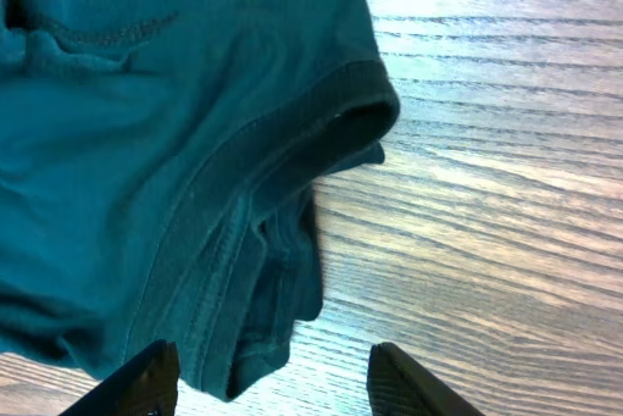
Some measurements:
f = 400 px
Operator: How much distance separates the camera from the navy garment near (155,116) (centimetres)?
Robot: 17.2 cm.
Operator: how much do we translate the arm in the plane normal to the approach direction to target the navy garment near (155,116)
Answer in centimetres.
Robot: Left: 5.1 cm / up: 4.0 cm.
